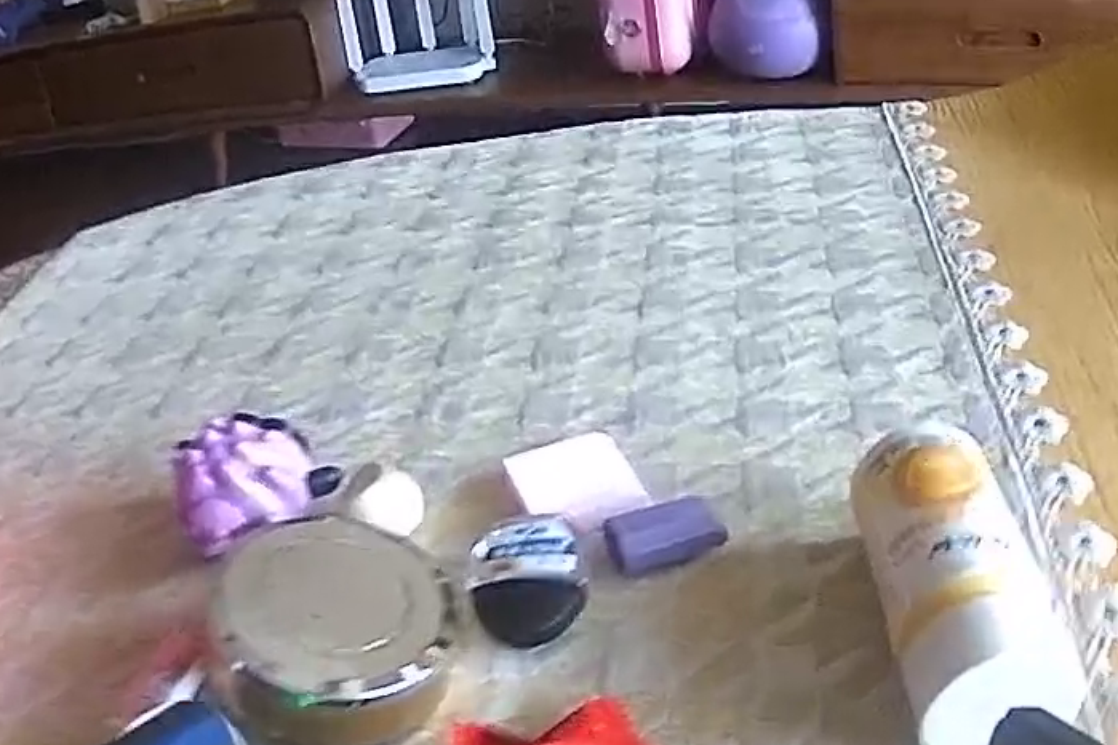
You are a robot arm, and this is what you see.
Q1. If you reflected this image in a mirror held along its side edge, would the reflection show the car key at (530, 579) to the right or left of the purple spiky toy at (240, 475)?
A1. left

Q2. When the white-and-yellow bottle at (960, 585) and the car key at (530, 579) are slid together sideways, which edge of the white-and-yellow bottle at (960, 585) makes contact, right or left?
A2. left

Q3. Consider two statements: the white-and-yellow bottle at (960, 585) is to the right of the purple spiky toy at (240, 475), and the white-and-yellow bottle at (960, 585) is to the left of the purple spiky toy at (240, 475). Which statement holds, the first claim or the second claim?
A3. the first claim

